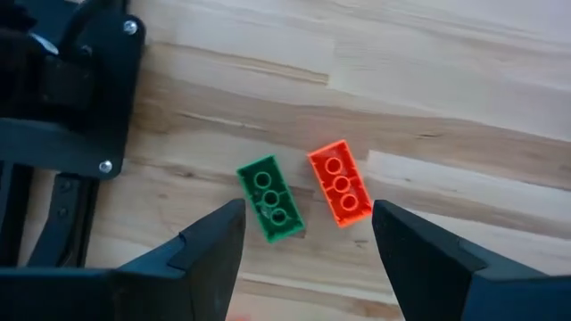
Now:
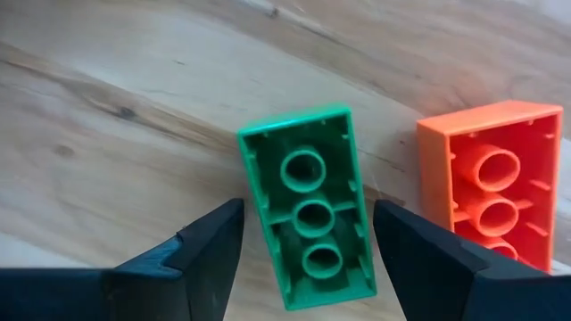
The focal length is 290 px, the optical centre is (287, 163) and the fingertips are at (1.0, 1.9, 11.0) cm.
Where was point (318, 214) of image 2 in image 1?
[272, 197]
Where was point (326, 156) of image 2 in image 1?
[270, 174]
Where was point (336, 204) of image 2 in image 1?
[279, 192]
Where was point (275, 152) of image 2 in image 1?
[251, 175]
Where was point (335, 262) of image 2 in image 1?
[284, 218]
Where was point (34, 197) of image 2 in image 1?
[148, 220]
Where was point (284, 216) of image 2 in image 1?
[259, 201]
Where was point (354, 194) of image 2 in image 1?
[282, 186]
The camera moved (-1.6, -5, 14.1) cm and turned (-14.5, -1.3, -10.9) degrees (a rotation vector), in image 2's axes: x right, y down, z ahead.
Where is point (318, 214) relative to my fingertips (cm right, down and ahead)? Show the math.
In image 1: (272, 197)
Lens distortion: small
Without the rotation = (272, 197) rotated by (14.5, 1.3, 10.9) degrees = (279, 121)
Disparity in y = 121 − 214 = -93 px
Pixels from centre = 121 − 163 = -42 px
Depth = (focal length × move down − pixels from centre × move ahead) ÷ disparity = (290 × (-5) − (-42) × 14.1) ÷ (-93) = (-1450 − (-592.2)) ÷ (-93) = -857.8 ÷ (-93) = 9.2 cm
Right of the camera = (x − centre x) × depth ÷ focal length = (318 − 287) × 9.2 ÷ 290 = 1.0 cm
Down from the camera = (y − centre y) × depth ÷ focal length = (214 − 163) × 9.2 ÷ 290 = 1.6 cm
Offset = (right, down, depth) − fingertips = (1.0, 1.6, 9.2) − (1.0, 1.9, 11.0) = (0.0, -0.3, -1.8) cm
Between the fingers? yes
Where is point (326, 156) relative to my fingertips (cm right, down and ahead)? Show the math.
In image 1: (270, 174)
Lens distortion: small
Without the rotation = (270, 174) rotated by (14.5, 1.3, 10.9) degrees = (282, 97)
Disparity in y = 97 − 156 = -59 px
Pixels from centre = 97 − 163 = -66 px
Depth = (focal length × move down − pixels from centre × move ahead) ÷ disparity = (290 × (-5) − (-66) × 14.1) ÷ (-59) = (-1450 − (-930.6)) ÷ (-59) = -519.4 ÷ (-59) = 8.8 cm
Right of the camera = (x − centre x) × depth ÷ focal length = (326 − 287) × 8.8 ÷ 290 = 1.2 cm
Down from the camera = (y − centre y) × depth ÷ focal length = (156 − 163) × 8.8 ÷ 290 = -0.2 cm
Offset = (right, down, depth) − fingertips = (1.2, -0.2, 8.8) − (1.0, 1.9, 11.0) = (0.2, -2.1, -2.2) cm
Between the fingers? no
